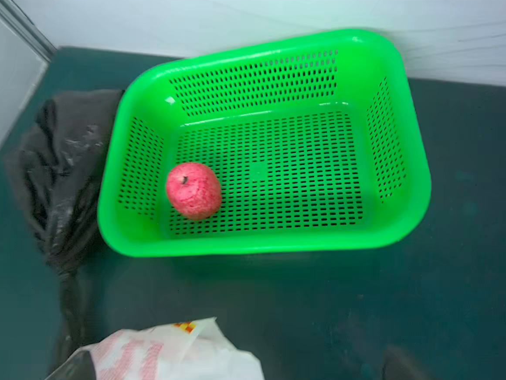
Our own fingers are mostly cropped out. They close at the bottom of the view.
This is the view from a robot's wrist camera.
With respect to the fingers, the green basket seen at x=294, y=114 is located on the right.
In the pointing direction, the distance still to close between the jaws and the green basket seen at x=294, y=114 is 41.3 cm.
